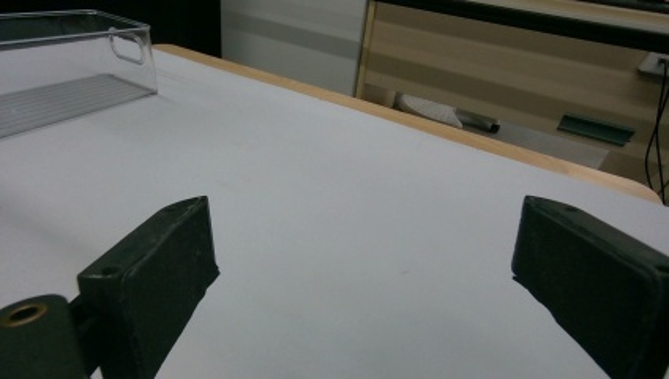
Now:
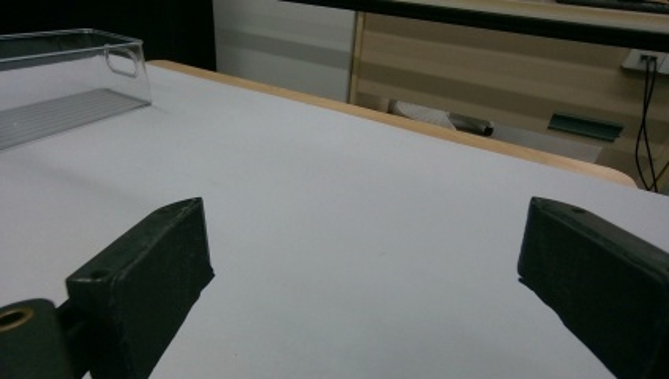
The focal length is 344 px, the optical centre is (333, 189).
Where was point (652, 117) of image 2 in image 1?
[665, 123]
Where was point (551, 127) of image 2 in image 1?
[560, 128]
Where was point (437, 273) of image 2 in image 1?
[460, 294]
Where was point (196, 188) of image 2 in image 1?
[204, 188]
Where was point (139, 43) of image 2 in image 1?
[146, 28]
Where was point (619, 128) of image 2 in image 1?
[630, 133]
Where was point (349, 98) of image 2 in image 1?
[356, 91]
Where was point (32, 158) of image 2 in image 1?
[31, 148]
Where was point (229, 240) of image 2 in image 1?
[240, 249]
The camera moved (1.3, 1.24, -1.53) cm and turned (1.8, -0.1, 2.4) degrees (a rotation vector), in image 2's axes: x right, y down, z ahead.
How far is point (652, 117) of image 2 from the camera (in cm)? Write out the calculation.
Match in image 1: (665, 123)
Lens distortion: small
Without the rotation = (665, 123) rotated by (-1.8, 0.1, -2.4) degrees = (661, 120)
Disparity in x = 661 - 652 = 9 px, too small to triangulate
Depth by eye ~ 110.7 cm
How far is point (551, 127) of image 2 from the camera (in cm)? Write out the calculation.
Match in image 1: (560, 128)
Lens distortion: small
Without the rotation = (560, 128) rotated by (-1.8, 0.1, -2.4) degrees = (557, 130)
Disparity in x = 557 - 551 = 6 px, too small to triangulate
Depth by eye ~ 127.2 cm
